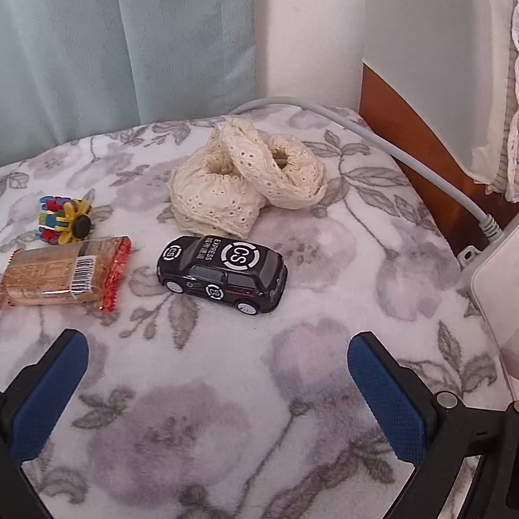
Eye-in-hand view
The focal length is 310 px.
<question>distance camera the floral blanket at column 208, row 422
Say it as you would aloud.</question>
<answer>five inches</answer>
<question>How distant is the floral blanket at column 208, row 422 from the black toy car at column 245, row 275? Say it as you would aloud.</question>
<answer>three inches</answer>
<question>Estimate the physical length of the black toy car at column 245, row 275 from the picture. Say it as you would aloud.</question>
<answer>three inches</answer>
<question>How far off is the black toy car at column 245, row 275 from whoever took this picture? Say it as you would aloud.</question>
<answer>six inches</answer>
